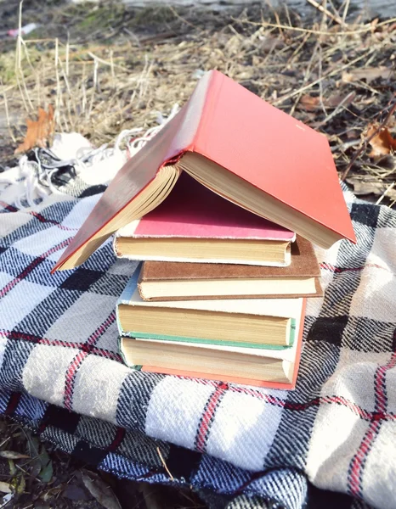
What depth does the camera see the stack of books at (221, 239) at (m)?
The depth is 0.649 m.
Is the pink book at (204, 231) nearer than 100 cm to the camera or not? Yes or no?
yes
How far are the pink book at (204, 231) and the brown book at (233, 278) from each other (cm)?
Close to 4.5 cm.
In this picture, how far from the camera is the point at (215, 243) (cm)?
Around 65.2 cm.
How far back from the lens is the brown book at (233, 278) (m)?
I'd estimate 0.658 m.
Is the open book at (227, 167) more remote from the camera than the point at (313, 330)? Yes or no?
no
